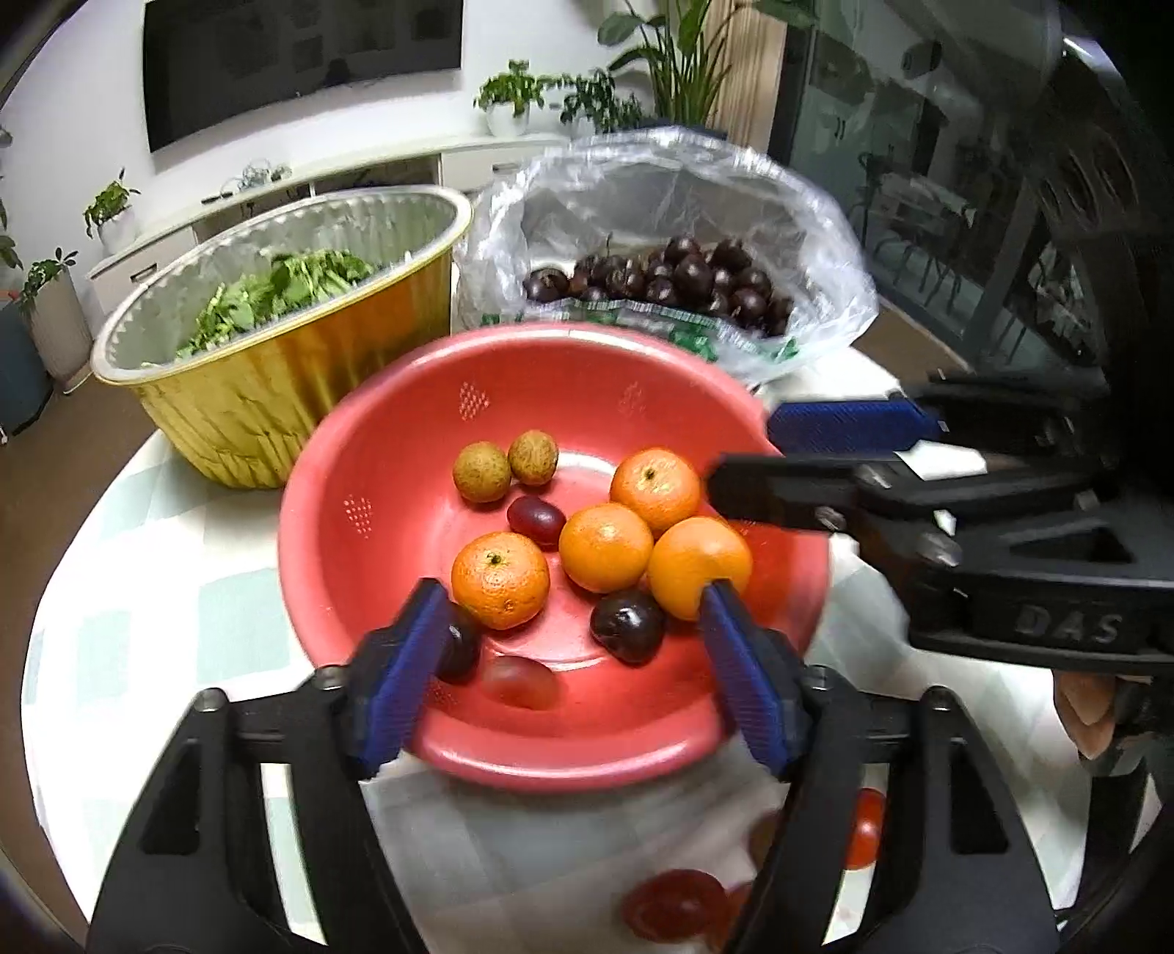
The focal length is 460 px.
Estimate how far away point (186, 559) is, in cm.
17.2
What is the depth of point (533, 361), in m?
0.213
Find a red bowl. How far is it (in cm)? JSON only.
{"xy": [373, 511], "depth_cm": 17.3}
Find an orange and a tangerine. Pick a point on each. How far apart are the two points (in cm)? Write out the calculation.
Orange: at (499, 571), depth ≈ 15.8 cm
Tangerine: at (698, 551), depth ≈ 15.2 cm
Offset in the image plane ≈ 7.0 cm
Depth offset = 15.8 - 15.2 = 0.6 cm
Total distance = √(offset in the image plane² + depth offset²) = √(7.0² + 0.6²) = 7.0 cm
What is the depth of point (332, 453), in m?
0.155
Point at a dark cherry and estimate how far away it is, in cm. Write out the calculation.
Location: (625, 621)
Edge pixels: (608, 651), (651, 597)
Apparent span = √((651 - 608)² + (651 - 597)²) = 69 px
Physical span ≈ 2.5 cm
Depth = focal length × physical span / apparent span = 460 × 2.5 / 69 = 16.7 cm
